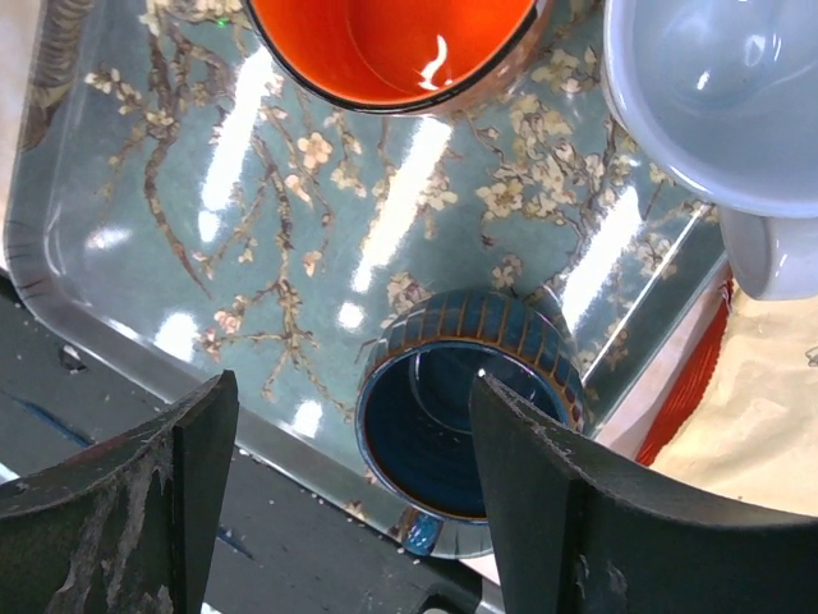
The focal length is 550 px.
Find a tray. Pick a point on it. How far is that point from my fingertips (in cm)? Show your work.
Where the fingertips would meet: pixel (353, 387), depth ≈ 14.9 cm
Tray: pixel (238, 220), depth ≈ 26.6 cm
Ahead = object depth - fingertip depth = 26.6 - 14.9 = 11.7 cm
Right of the fingertips ≈ -5.9 cm
Down from the fingertips ≈ -6.4 cm
Distance = √(ahead² + right² + down²) = √(11.7² + (-5.9)² + (-6.4)²) = 14.6 cm
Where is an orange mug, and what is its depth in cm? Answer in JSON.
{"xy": [393, 56], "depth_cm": 22.1}
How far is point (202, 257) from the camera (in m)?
0.28
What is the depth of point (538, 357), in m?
0.18
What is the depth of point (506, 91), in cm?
21.6
